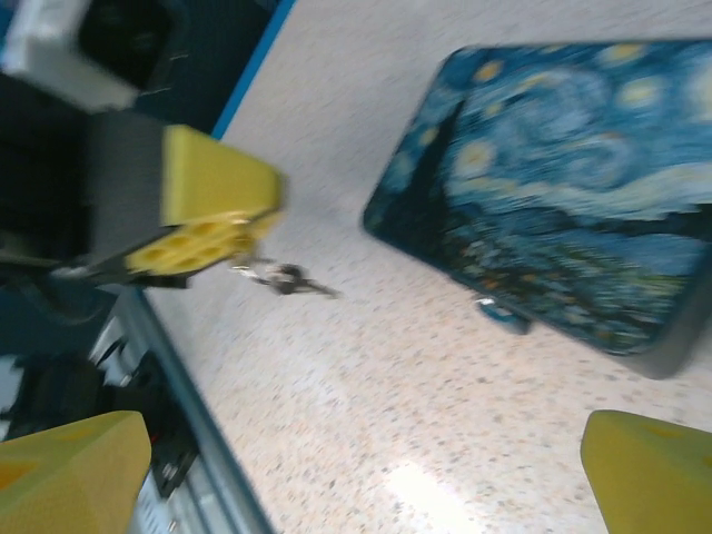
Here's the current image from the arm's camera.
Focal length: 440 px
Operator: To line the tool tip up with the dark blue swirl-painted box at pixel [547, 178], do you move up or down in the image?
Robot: up
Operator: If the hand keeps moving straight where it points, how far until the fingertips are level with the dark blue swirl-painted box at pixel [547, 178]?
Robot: 5.0 inches
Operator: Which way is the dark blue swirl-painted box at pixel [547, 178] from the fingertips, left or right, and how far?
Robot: right 3.3 inches
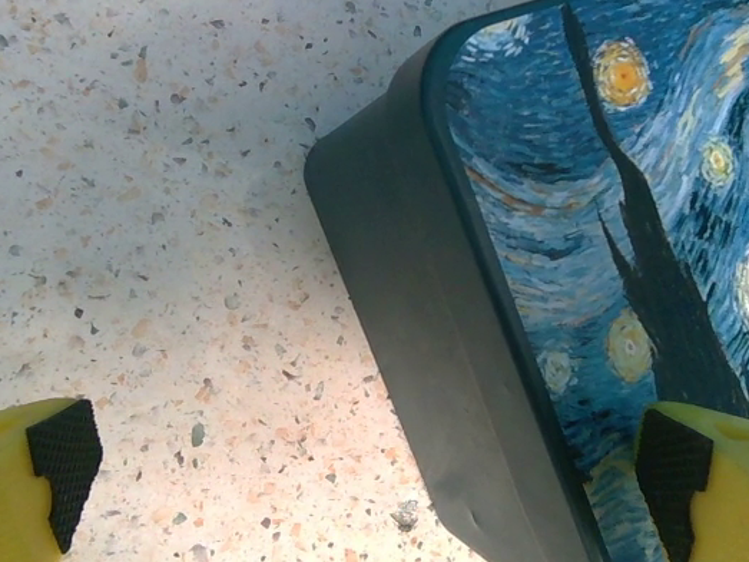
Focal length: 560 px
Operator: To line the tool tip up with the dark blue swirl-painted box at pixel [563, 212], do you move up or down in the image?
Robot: up
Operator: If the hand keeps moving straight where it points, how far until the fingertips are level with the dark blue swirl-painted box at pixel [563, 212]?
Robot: 0.6 inches
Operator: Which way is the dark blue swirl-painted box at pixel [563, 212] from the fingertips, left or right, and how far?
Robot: right 1.3 inches
